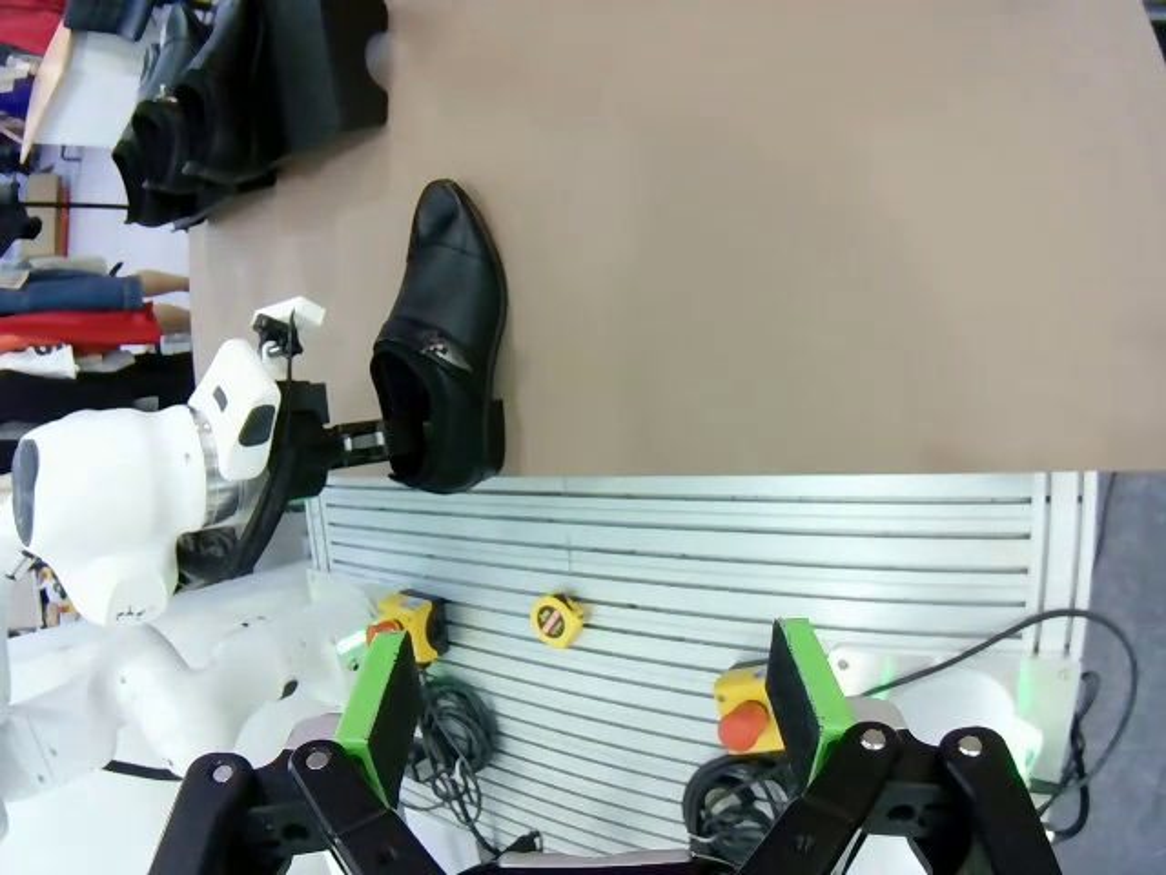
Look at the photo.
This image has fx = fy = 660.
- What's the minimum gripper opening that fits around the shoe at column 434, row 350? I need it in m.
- Something like 0.100 m.
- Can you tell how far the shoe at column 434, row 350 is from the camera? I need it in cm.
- Approximately 51.6 cm.
